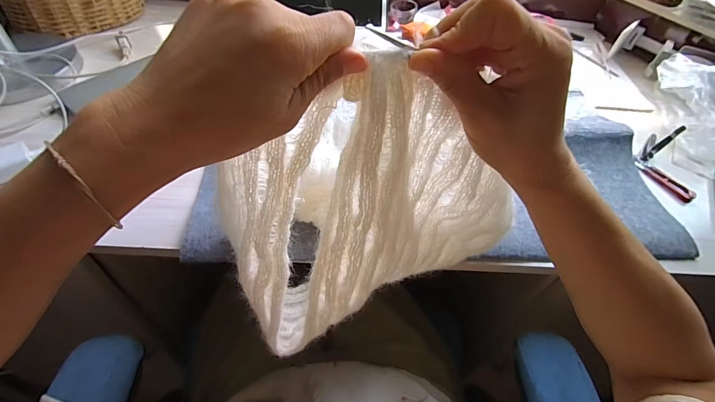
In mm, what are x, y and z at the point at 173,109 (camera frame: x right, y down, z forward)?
(-82, -41, 162)

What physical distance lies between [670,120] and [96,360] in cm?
92.2

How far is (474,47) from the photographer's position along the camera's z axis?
180 millimetres

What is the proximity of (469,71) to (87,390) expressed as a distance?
48.2 cm

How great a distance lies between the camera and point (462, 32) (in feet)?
0.586

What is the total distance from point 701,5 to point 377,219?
81.3cm

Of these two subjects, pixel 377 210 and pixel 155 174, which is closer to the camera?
pixel 155 174

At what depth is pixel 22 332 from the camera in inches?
8.04

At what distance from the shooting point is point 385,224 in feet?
0.847

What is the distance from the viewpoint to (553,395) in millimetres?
419

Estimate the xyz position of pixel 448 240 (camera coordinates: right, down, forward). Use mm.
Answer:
(88, 38, 352)

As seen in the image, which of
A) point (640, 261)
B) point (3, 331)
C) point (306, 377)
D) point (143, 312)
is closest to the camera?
point (3, 331)

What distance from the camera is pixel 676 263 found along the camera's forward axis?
46.6 centimetres

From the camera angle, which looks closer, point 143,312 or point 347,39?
point 347,39

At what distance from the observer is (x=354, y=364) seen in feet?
1.672

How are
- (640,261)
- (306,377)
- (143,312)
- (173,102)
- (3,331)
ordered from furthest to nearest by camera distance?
(143,312)
(306,377)
(640,261)
(3,331)
(173,102)

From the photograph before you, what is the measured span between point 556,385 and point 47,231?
497 mm

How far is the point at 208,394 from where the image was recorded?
0.551m

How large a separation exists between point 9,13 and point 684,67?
3.737ft

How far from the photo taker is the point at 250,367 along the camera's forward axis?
0.539 meters

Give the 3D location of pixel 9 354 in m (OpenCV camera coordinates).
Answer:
(-0.196, 0.086, 0.206)

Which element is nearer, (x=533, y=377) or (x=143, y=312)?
(x=533, y=377)

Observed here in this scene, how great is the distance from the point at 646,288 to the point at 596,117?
42.1 cm
